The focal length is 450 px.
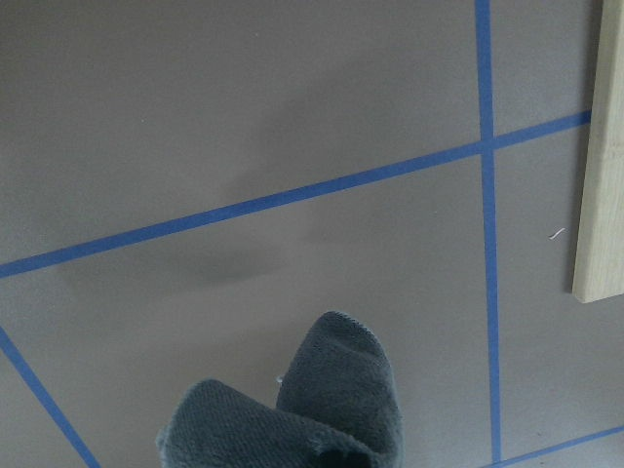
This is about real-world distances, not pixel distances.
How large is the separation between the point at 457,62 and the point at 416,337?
0.775 ft

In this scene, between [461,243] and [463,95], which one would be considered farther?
[461,243]

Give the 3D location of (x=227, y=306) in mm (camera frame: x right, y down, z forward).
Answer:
(-69, 57, 368)

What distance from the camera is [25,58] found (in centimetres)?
26.7

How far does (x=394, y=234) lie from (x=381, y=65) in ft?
0.421

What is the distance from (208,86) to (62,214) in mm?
135

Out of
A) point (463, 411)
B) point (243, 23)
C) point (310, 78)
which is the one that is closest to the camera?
point (243, 23)

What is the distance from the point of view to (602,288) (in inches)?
15.87

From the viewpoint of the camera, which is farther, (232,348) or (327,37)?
(232,348)

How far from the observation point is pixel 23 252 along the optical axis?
0.320 m

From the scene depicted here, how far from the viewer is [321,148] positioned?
12.61 inches

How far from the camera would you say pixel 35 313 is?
0.343 metres

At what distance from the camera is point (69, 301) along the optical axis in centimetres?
34.4

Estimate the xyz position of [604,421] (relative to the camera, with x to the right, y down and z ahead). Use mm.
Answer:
(336, 213, 518)

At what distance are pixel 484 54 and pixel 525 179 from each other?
0.350 feet

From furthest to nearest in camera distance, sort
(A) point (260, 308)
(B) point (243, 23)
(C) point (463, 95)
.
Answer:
(A) point (260, 308), (C) point (463, 95), (B) point (243, 23)

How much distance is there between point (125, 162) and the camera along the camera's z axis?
11.95 inches

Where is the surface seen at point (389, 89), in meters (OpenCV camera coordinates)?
(0.052, -0.101, 0.309)

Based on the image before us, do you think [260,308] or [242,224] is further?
[260,308]

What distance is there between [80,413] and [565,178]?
453 millimetres

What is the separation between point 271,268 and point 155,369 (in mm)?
136

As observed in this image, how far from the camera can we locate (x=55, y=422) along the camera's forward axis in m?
0.394

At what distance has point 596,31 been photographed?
31.3cm
